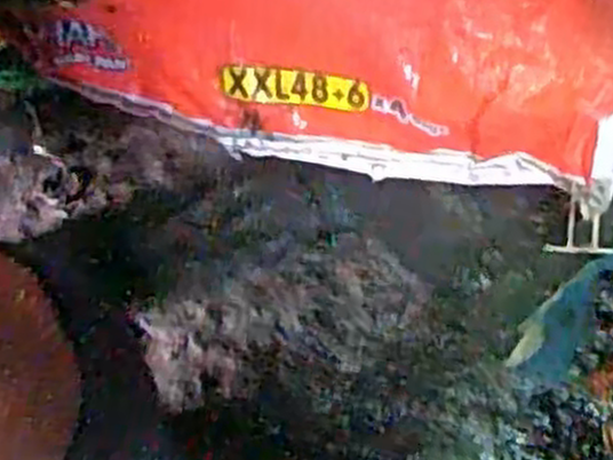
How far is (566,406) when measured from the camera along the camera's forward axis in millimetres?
696

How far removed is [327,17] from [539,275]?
0.284 m

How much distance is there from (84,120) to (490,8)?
0.391 metres

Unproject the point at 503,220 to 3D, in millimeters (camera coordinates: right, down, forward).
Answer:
(165, -8, 755)

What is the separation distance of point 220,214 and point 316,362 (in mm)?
153

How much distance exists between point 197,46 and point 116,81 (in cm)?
8.6

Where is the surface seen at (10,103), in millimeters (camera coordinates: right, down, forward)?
(-249, -107, 811)

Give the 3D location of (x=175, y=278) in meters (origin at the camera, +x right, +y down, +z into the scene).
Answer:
(-0.106, 0.040, 0.764)

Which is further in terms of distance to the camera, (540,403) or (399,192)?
(399,192)

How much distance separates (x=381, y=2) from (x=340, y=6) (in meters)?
0.026

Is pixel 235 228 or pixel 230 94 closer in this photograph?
pixel 230 94

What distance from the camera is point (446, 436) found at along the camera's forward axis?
0.702 m

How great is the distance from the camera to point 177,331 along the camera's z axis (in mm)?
748

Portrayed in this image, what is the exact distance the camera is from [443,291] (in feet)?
2.441

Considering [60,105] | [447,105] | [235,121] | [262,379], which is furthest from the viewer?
[60,105]

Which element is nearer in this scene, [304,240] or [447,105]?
[447,105]

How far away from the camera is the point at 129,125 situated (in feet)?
2.660

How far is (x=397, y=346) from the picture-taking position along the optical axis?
2.409ft

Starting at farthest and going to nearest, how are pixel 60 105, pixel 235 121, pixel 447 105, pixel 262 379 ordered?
pixel 60 105 > pixel 262 379 > pixel 235 121 > pixel 447 105

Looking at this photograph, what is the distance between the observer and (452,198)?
2.525 ft

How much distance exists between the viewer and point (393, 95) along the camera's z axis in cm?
59.7

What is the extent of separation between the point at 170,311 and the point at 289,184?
0.481 feet

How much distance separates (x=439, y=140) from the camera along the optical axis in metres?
0.618
